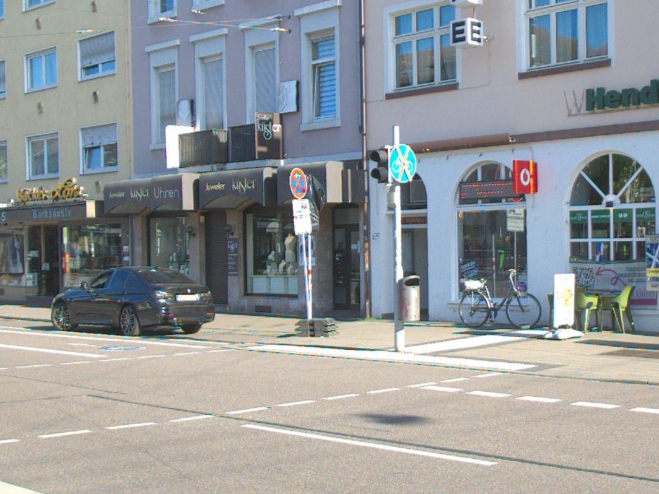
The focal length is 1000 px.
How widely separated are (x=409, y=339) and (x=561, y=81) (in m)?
6.50

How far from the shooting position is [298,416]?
31.3 feet

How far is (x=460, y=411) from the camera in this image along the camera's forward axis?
964cm

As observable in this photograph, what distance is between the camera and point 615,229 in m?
19.7

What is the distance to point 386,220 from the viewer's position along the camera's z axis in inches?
951

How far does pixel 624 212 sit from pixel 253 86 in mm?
11793

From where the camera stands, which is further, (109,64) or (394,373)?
(109,64)

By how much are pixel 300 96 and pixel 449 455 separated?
19.2 metres

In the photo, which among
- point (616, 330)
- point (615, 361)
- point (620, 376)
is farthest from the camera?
point (616, 330)

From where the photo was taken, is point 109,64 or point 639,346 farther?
point 109,64

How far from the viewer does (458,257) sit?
2261 cm

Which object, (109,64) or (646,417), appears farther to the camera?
(109,64)

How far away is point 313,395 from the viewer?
36.0ft

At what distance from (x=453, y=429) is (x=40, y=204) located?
2629 centimetres

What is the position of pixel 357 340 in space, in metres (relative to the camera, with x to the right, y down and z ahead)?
(0.49, 1.56, 17.39)

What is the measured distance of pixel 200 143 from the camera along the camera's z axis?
92.4ft

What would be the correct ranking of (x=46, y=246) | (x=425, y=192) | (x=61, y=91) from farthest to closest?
(x=46, y=246)
(x=61, y=91)
(x=425, y=192)

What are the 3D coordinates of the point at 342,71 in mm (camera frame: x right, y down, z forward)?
(324, -4153, 24830)

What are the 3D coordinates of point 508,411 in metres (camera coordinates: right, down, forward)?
(1.74, 1.53, 9.63)

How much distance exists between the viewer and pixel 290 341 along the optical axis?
17700 millimetres

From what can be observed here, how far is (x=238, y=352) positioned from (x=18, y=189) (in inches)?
900

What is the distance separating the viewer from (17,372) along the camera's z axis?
44.9 ft

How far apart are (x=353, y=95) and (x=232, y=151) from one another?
479 cm
